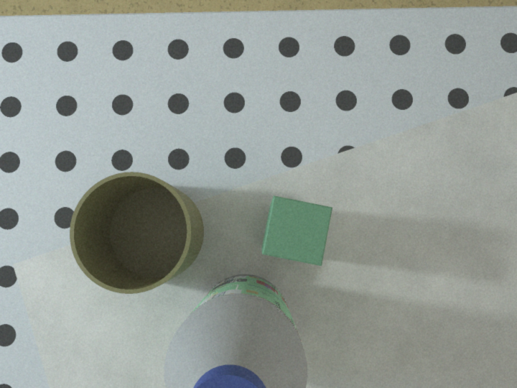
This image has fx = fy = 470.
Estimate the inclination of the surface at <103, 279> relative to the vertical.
1 deg
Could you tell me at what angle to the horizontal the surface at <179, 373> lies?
62 deg
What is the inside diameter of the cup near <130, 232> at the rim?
68 mm
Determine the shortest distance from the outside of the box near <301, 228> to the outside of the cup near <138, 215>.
43 mm
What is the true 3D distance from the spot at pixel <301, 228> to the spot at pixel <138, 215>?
146 mm
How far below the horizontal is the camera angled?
85 deg
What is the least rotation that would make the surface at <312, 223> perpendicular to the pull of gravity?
0 deg
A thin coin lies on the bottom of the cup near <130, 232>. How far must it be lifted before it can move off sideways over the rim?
66 mm
